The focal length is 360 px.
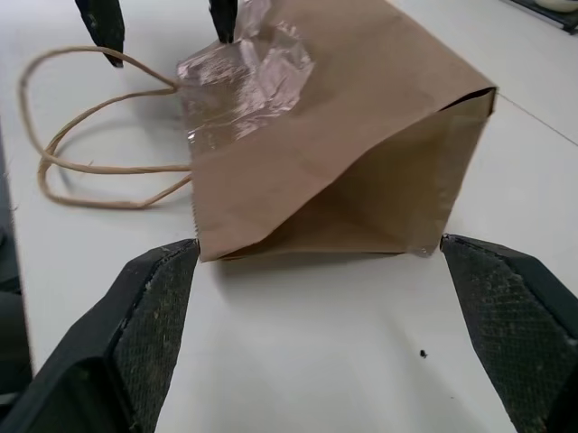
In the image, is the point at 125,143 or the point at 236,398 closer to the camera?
the point at 236,398

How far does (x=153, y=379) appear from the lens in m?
0.070

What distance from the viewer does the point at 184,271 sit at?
90 mm

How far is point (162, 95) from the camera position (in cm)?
26.2

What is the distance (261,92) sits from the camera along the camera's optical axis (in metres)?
0.181

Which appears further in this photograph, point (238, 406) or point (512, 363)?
point (238, 406)

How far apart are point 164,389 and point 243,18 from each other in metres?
0.212

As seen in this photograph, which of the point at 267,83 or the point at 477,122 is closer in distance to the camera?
the point at 477,122

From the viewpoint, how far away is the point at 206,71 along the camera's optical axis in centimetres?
21.9

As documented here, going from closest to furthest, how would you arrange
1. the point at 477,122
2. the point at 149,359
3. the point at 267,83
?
the point at 149,359
the point at 477,122
the point at 267,83

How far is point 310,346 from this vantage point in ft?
0.520

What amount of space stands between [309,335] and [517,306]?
0.344ft

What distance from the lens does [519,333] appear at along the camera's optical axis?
0.227 feet

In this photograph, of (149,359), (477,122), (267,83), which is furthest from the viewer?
(267,83)

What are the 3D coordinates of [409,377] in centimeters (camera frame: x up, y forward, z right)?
(-7.0, 15.3, 5.4)

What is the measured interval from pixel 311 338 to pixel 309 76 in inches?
4.52

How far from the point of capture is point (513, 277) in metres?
0.071

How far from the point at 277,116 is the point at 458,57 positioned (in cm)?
7.5

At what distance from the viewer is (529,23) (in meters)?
0.442

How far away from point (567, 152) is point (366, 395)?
25.1 cm

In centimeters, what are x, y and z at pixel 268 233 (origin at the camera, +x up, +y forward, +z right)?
(-0.7, 14.2, -0.6)

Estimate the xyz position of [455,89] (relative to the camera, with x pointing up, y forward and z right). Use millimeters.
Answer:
(45, 124, 60)

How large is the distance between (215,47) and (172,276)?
192mm
